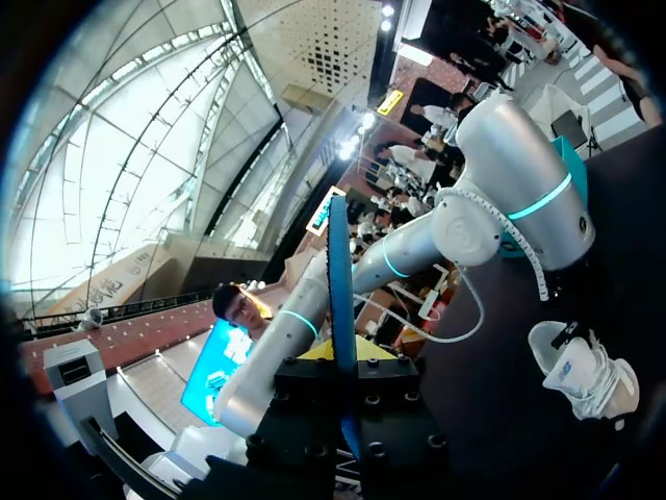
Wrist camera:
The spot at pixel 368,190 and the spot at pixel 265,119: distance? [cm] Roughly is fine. approx. 396 cm
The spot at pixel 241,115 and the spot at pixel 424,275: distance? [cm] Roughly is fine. approx. 505 cm
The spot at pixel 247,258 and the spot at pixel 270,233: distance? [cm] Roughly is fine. approx. 107 cm
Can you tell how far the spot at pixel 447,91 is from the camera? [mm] approx. 4425 mm
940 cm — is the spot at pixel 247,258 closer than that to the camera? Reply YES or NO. YES
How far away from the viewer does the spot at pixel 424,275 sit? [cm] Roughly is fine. approx. 270 cm
